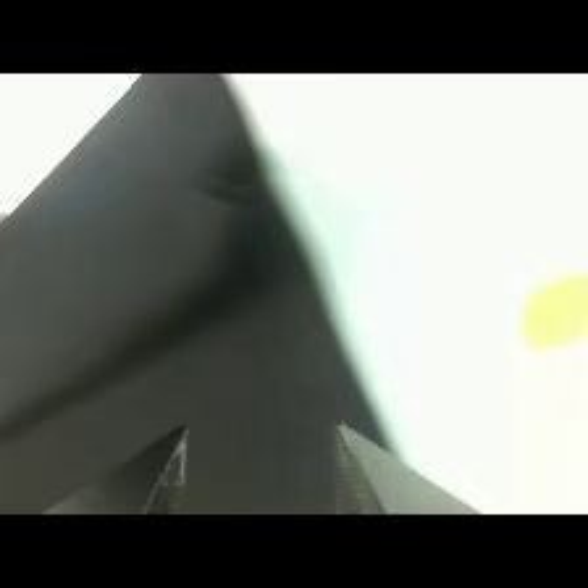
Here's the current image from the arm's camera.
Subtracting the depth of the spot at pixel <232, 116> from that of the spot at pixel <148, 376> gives 0.078 meters.
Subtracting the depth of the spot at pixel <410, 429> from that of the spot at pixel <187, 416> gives 0.082 meters.
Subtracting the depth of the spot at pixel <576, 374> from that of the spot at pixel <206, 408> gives 0.117 meters.
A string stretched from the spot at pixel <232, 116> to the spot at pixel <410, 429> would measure 0.178 meters.
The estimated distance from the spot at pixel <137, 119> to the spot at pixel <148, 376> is 0.154 meters.
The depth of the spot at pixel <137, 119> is 0.336 meters.
